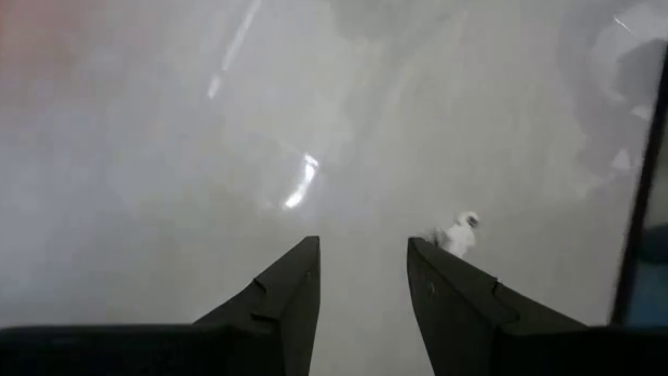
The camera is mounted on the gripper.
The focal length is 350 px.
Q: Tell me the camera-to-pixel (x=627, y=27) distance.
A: Around 33.6 centimetres.
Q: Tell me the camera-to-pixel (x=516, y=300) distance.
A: Around 6.7 centimetres.
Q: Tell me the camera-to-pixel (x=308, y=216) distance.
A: Around 23.3 centimetres.
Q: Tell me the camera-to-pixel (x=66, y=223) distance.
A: Around 19.3 centimetres.
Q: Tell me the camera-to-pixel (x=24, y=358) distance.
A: Around 3.5 centimetres.
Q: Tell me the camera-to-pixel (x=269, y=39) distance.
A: Around 23.4 centimetres.
